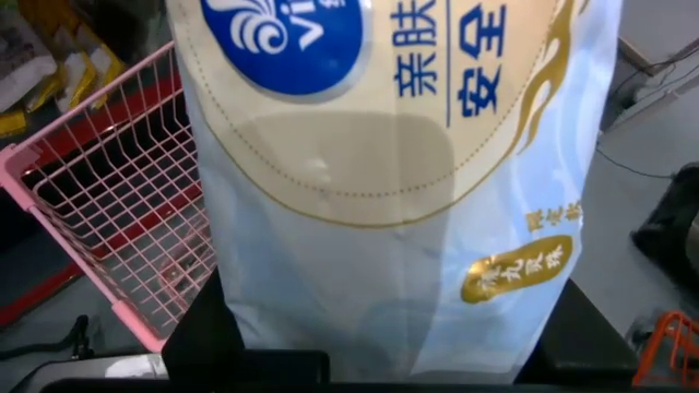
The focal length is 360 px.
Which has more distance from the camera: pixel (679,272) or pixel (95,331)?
pixel (679,272)
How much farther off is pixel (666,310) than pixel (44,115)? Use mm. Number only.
725
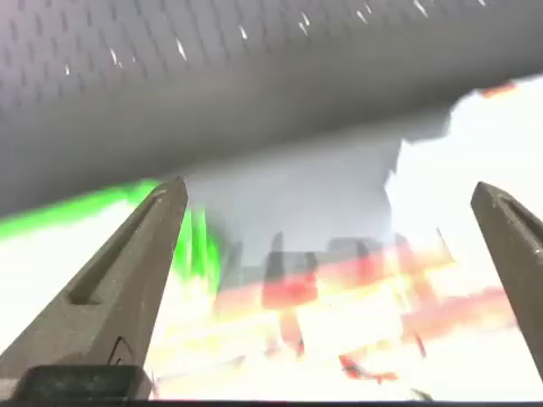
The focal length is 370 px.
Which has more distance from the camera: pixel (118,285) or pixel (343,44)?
pixel (343,44)
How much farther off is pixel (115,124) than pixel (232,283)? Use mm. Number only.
125
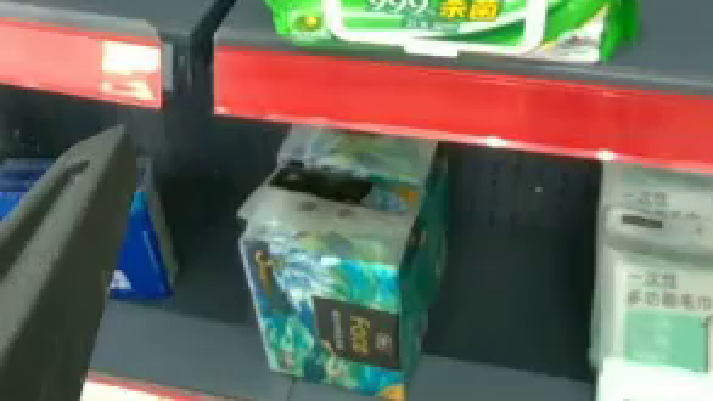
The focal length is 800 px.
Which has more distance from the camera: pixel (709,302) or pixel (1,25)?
pixel (709,302)
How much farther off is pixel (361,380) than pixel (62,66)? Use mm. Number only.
237
